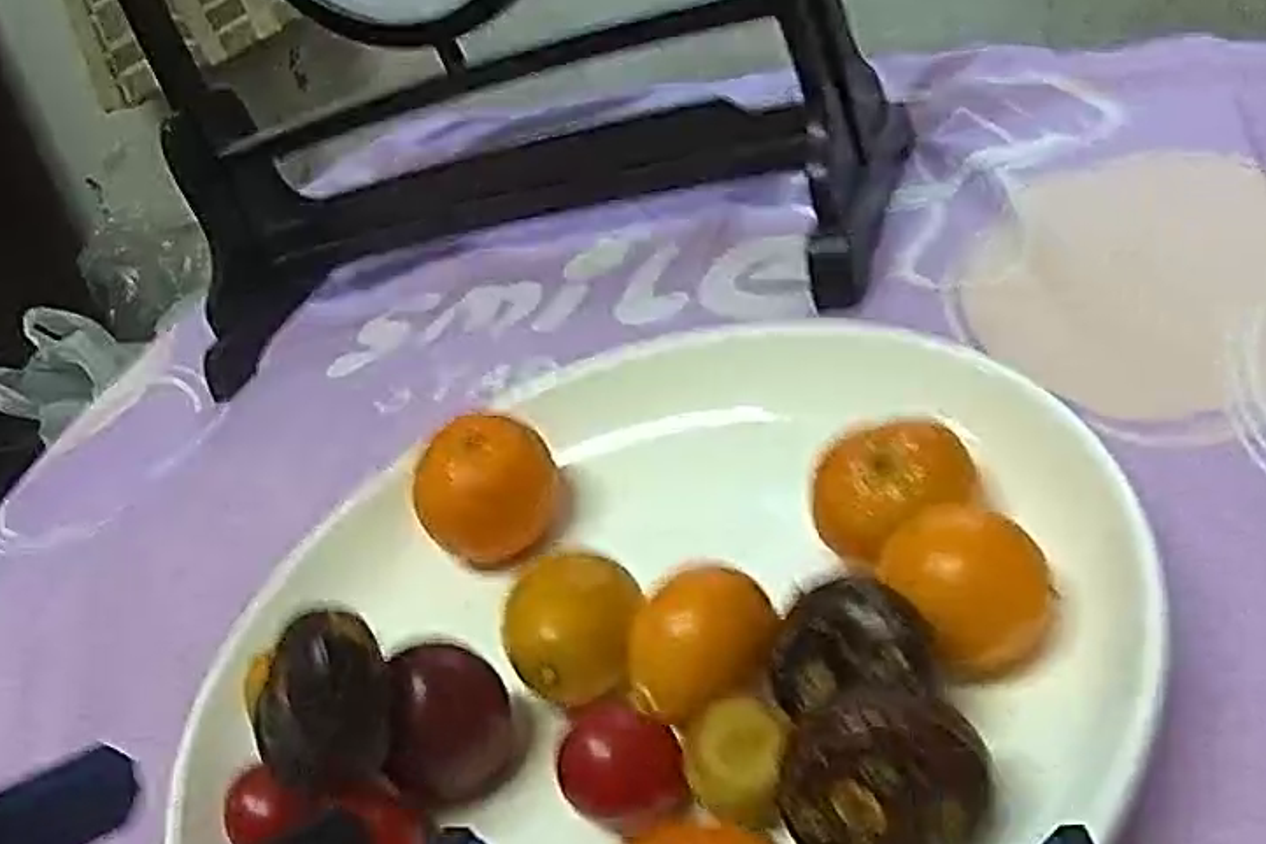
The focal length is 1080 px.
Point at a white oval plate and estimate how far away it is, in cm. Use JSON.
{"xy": [689, 443], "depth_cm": 33.4}
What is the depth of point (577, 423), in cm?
34.5
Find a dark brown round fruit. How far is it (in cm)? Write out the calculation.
Pixel: (884, 774)
Opposite edges: (781, 785), (991, 785)
Size in the image = 991 - 781 = 210 px
Actual size ≈ 4.1 cm
Depth = focal length × actual size / size in the image = 1080 × 4.1 / 210 = 21.1 cm
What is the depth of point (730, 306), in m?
0.411
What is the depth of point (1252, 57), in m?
0.432
